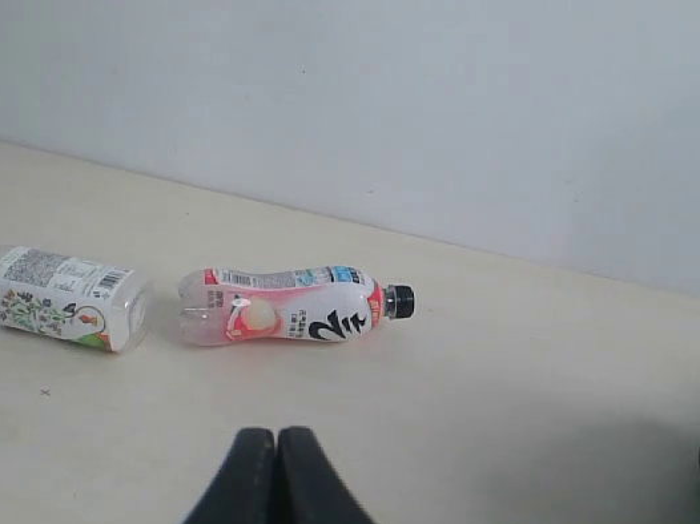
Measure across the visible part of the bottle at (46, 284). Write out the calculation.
Physical size: about 6.9 cm
Edge pixels: (35, 333), (53, 254)
Apparent size = sqrt((53 - 35)^2 + (333 - 254)^2) = 81 px
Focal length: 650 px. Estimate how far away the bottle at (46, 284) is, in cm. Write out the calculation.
Depth = focal length * physical size / apparent size = 650 * 6.9 / 81 = 55.4 cm
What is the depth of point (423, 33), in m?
0.634
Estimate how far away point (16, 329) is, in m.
0.583
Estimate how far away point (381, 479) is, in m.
0.478
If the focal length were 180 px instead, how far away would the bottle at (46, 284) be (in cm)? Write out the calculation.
Depth = focal length * physical size / apparent size = 180 * 6.9 / 81 = 15.3 cm
